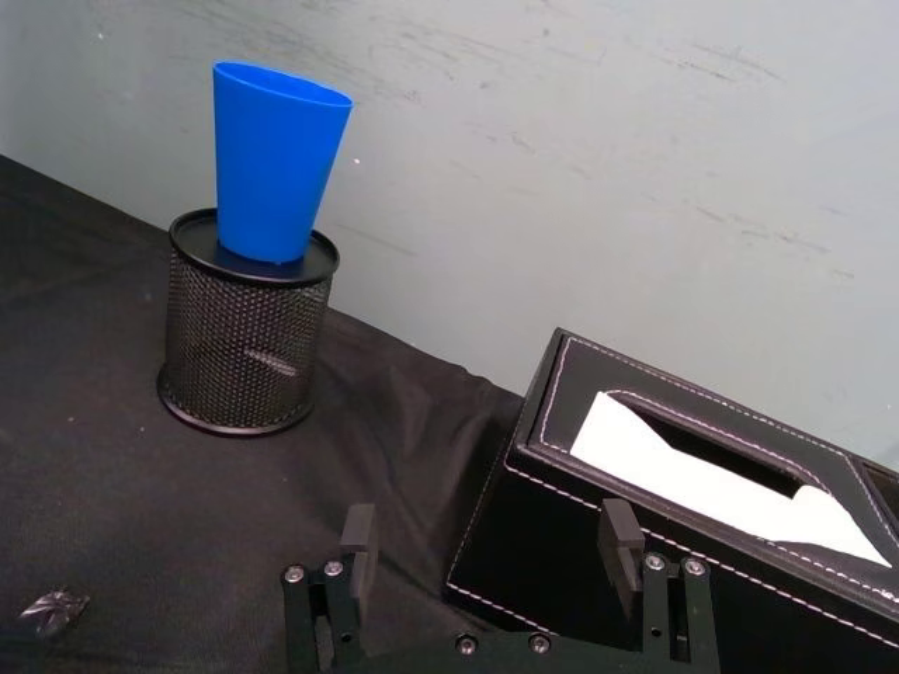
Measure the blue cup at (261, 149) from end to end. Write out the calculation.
True size ≈ 9.3 cm
Endpoints: (229, 249), (287, 73)
Size in pixels = sqrt((287 - 229)^2 + (249 - 73)^2) = 185 px
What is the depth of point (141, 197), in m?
0.840
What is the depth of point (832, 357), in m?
0.623
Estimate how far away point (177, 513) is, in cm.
24.8
